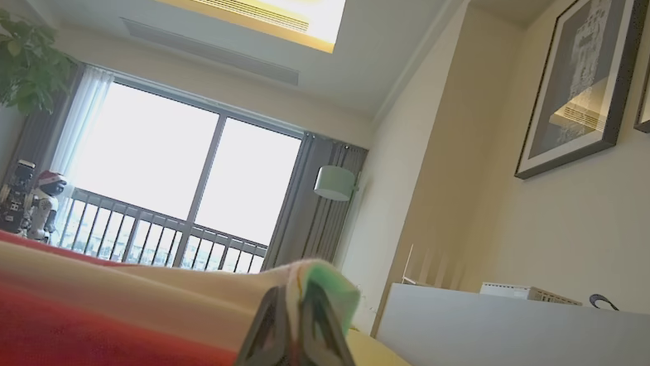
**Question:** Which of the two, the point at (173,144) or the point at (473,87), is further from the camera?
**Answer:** the point at (173,144)

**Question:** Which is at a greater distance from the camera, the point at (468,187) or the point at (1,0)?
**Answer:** the point at (1,0)

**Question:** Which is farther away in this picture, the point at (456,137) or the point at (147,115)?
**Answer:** the point at (147,115)

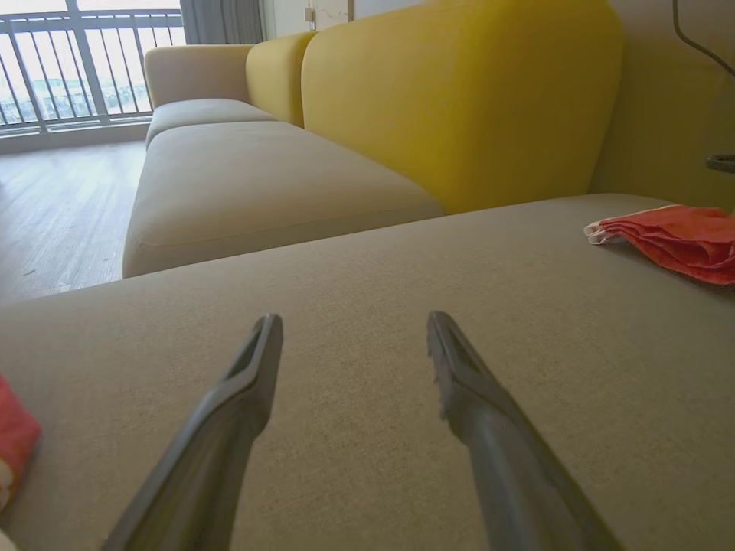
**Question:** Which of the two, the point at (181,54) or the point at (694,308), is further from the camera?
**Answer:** the point at (181,54)

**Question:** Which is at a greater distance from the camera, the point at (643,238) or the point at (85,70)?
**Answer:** the point at (85,70)

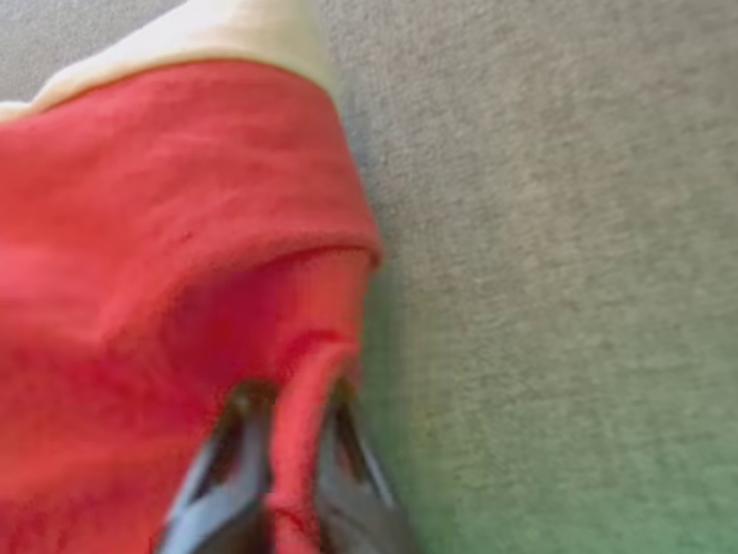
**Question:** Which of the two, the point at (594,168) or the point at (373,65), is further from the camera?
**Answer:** the point at (373,65)

